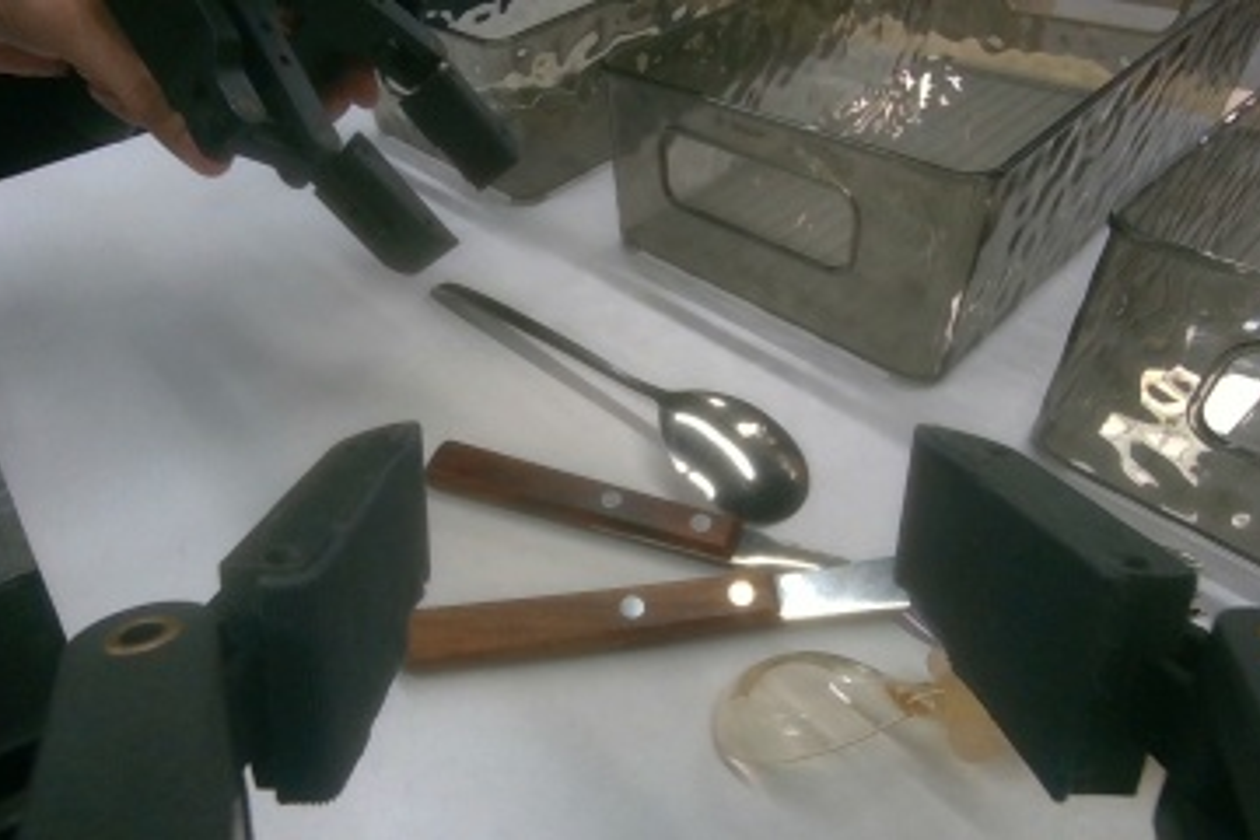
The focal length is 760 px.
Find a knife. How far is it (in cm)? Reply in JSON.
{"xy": [607, 621], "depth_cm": 19.1}
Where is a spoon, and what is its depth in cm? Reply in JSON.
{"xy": [733, 446], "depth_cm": 23.0}
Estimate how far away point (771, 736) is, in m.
0.175
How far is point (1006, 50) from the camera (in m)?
0.412
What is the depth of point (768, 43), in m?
0.341
